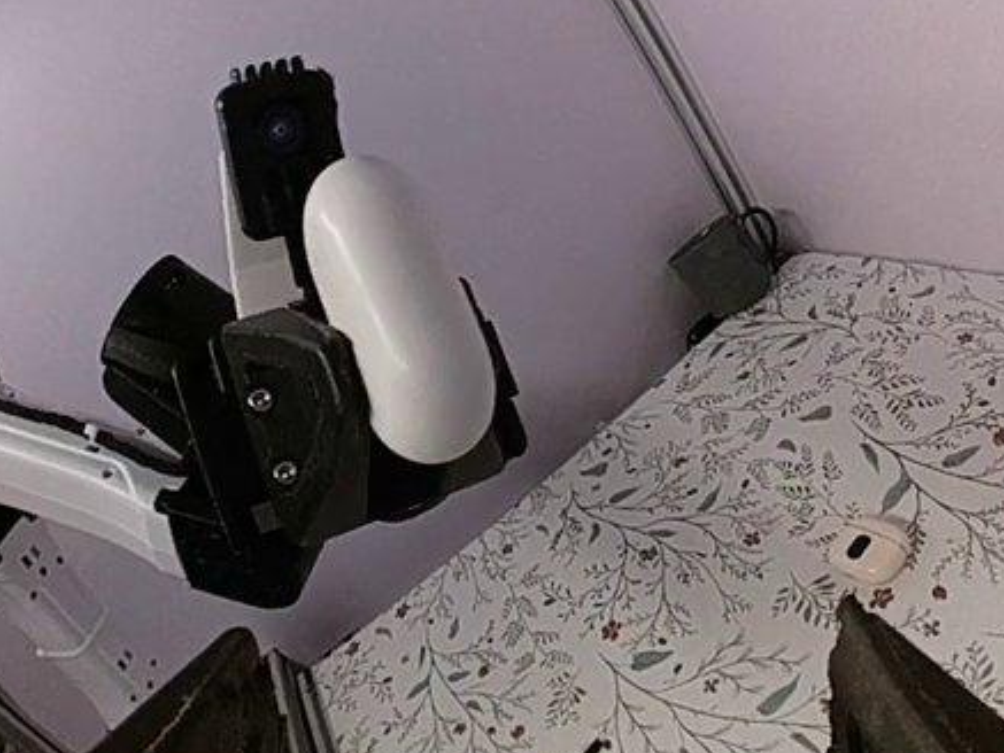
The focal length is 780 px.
How far should the jaws open to grab the case in cm? Answer: 2.6 centimeters
Estimate the actual length of the case. Report lengths in cm. Answer: 6.5 centimeters
How far does the camera sit from the case in cm? Answer: 14.7 centimeters
